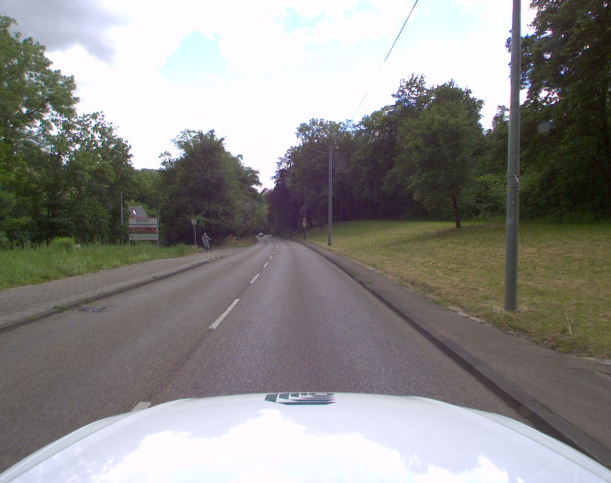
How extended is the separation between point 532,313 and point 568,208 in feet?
87.4

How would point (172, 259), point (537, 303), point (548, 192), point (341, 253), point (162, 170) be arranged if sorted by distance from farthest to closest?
1. point (162, 170)
2. point (548, 192)
3. point (341, 253)
4. point (172, 259)
5. point (537, 303)

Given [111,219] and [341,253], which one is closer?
[341,253]

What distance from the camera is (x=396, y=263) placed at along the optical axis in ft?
51.8

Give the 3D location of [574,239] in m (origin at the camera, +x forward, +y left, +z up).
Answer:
(15.57, -9.71, 0.07)

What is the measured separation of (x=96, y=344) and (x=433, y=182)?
27795mm

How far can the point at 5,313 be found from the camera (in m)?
7.71

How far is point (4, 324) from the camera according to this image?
22.5 ft

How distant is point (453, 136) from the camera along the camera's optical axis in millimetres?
28769

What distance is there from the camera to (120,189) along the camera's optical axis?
59.8 metres

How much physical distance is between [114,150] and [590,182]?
56.4 metres

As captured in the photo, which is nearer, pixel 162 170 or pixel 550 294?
pixel 550 294

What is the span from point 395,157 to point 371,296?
2302 inches

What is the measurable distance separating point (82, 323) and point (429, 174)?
2541 cm

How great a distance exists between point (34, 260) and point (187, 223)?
97.4 ft

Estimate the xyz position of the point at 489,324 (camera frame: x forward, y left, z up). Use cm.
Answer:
(674, -287, -128)

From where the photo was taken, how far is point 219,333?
21.3ft

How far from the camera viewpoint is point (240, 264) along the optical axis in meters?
20.7

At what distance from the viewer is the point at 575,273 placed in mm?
10079

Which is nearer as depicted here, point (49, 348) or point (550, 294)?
point (49, 348)

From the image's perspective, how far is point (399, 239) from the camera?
2906cm

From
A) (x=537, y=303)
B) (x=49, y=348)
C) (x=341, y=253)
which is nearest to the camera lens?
(x=49, y=348)

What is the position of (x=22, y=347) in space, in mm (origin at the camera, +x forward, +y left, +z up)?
(5721, 3906, -1435)
